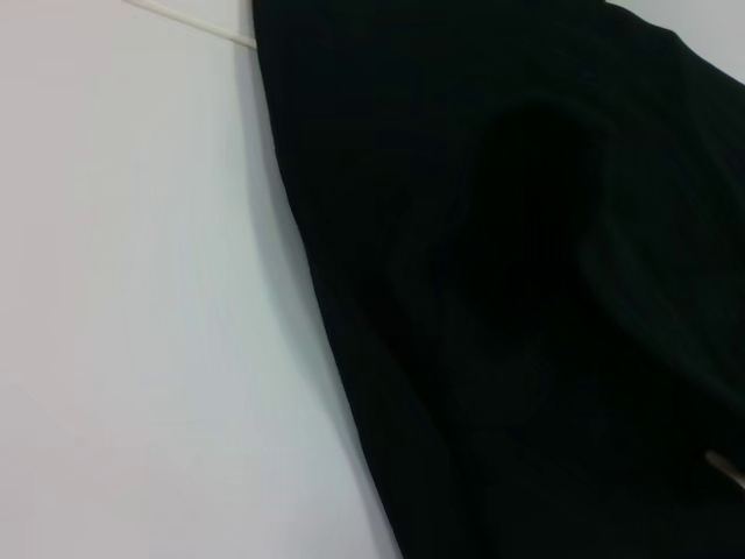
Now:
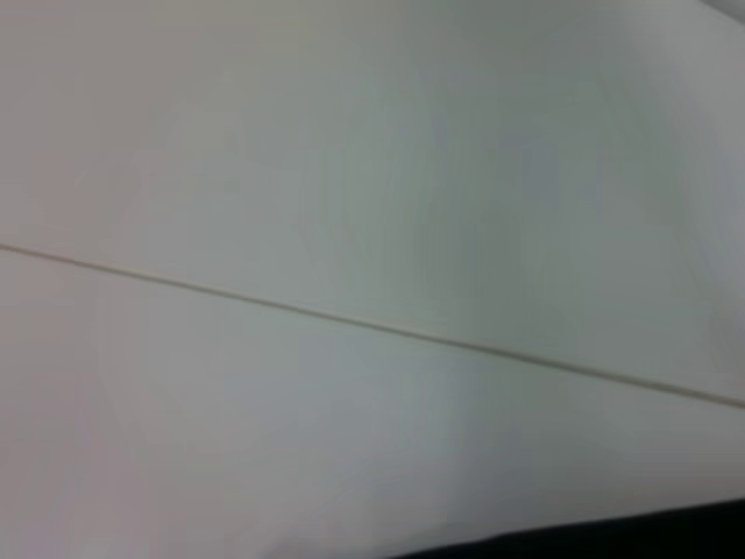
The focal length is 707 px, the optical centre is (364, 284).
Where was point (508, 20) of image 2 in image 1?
out of view
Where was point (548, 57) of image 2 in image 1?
out of view
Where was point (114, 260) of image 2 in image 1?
out of view
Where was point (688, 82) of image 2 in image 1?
out of view
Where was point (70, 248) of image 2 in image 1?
out of view
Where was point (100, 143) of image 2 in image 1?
out of view
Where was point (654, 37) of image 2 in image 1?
out of view
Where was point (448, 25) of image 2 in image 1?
out of view
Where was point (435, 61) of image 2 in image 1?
out of view
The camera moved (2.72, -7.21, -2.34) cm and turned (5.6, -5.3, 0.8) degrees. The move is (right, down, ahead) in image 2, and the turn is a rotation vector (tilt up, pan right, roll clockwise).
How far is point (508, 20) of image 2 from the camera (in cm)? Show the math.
Match in image 1: out of view, so can't triangulate
Estimated depth ≈ 58.9 cm
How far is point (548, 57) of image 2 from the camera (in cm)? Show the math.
Match in image 1: out of view, so can't triangulate
Estimated depth ≈ 58.4 cm
